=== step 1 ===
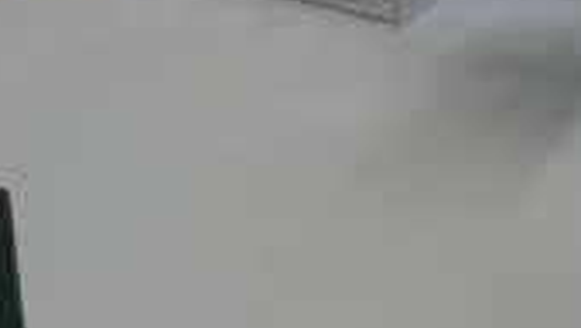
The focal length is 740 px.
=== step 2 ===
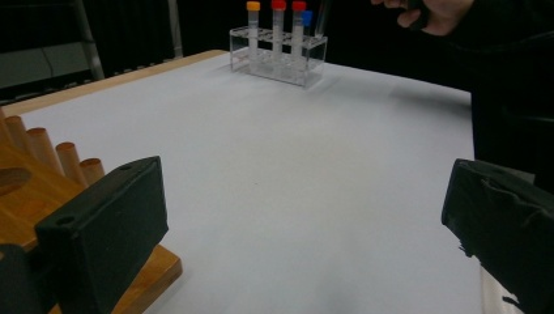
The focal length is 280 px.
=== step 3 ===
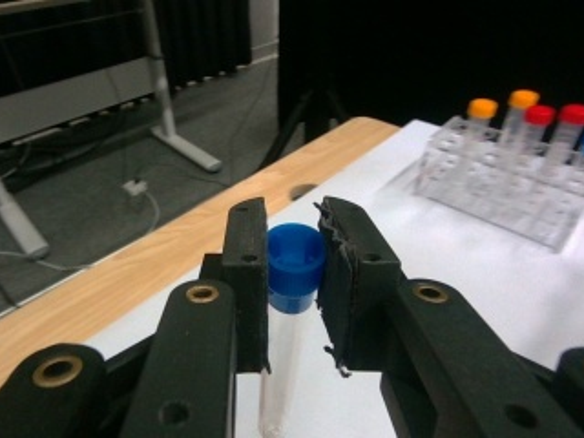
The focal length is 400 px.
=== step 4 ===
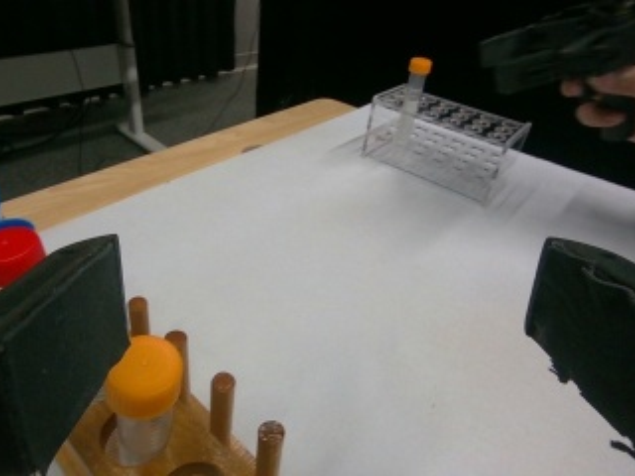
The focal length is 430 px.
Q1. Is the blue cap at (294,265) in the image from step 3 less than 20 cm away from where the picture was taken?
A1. Yes

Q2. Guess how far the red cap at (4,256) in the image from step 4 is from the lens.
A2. Around 13 cm.

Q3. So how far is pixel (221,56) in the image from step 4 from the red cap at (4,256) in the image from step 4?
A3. That's roughly 271 cm.

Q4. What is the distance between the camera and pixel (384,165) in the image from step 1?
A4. Pixel (384,165) in the image from step 1 sits about 34 cm away.

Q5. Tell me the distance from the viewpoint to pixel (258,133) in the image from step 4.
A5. Looks like 60 cm.

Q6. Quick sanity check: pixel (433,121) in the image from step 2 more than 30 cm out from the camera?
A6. Yes

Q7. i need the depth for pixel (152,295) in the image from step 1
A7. The depth is 25 cm.

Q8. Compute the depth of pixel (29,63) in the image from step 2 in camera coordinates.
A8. Its depth is about 140 cm.

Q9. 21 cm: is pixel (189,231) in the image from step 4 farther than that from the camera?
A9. Yes

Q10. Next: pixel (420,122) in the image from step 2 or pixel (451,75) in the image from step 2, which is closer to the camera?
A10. Pretty sure it's pixel (420,122) in the image from step 2.

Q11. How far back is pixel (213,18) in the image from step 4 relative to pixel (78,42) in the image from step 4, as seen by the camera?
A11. About 53 cm.

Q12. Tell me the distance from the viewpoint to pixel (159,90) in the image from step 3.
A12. Approximately 167 cm.

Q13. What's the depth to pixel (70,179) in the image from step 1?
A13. Depth: 31 cm.

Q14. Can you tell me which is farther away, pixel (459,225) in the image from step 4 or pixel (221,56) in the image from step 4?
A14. Pixel (221,56) in the image from step 4 lies farther out.

